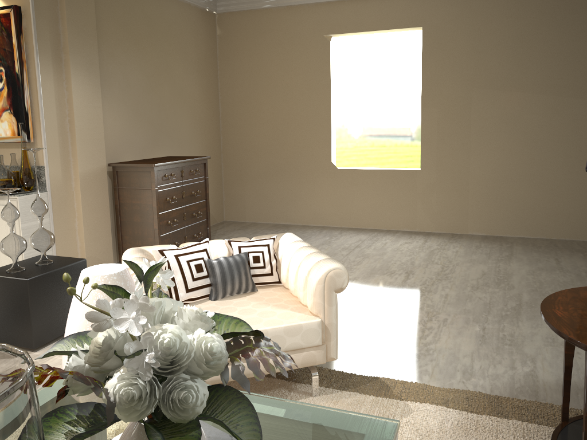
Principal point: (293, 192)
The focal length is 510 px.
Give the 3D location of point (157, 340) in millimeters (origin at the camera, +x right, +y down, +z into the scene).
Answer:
(-267, 289, 997)

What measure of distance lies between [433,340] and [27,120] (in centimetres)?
285

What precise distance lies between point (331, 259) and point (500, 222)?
10.6 ft

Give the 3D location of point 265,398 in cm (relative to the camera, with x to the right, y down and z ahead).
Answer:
(-41, 304, 751)

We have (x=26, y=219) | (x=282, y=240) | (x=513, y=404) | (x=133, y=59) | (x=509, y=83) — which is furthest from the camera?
(x=509, y=83)

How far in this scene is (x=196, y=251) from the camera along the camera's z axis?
2176mm

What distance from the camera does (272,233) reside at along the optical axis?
16.6ft

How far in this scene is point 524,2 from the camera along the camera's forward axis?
4394 mm

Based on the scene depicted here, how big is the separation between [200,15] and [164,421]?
15.6ft

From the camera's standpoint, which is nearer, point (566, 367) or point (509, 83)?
point (566, 367)

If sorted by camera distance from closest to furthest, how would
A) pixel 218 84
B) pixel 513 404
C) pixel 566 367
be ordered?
pixel 566 367 < pixel 513 404 < pixel 218 84

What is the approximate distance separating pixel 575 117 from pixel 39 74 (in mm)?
4231

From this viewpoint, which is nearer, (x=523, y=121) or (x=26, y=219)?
(x=26, y=219)

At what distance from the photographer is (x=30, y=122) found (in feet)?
11.1

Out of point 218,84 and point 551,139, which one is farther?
point 218,84

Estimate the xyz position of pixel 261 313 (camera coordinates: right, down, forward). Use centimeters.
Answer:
(-13, 47, 200)

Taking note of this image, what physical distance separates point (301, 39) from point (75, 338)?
4483mm

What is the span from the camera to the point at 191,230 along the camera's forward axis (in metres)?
4.30

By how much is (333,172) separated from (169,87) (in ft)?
5.93

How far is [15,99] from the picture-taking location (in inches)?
132

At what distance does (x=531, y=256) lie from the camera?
400cm

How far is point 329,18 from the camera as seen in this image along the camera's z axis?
198 inches

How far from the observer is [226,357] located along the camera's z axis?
3.50 ft
